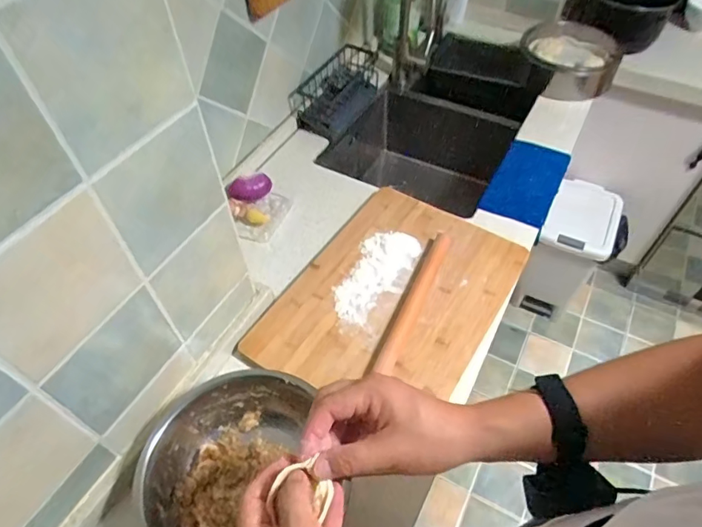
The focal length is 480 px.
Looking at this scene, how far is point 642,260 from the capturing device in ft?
5.550

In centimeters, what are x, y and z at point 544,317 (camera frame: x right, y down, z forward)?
(67.8, 18.8, 168.4)

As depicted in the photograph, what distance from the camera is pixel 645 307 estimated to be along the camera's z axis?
1.689 metres

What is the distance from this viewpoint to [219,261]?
2.157 ft

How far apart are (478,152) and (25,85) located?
3.765 ft

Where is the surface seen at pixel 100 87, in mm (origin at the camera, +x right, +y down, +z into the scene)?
(-214, -150, 412)

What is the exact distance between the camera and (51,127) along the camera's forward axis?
15.39 inches

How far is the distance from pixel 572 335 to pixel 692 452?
1355 mm

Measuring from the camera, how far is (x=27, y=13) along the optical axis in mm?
344

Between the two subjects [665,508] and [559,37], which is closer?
[665,508]

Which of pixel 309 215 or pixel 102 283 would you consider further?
pixel 309 215

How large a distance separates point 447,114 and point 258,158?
50.6 centimetres

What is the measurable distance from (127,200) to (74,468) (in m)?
0.339

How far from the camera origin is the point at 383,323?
78.0cm

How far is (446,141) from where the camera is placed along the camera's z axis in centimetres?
132.7

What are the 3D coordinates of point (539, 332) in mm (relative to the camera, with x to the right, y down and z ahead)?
(660, 240, 1675)

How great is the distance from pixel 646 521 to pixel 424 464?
150mm

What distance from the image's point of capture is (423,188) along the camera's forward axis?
4.430 feet

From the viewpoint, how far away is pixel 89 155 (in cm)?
42.9

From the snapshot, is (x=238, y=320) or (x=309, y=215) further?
(x=309, y=215)

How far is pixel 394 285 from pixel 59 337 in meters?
0.506

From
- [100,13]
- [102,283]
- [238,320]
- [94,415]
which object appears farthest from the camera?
[238,320]

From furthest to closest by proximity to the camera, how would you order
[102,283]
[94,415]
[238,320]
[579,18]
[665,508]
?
[579,18], [238,320], [94,415], [102,283], [665,508]
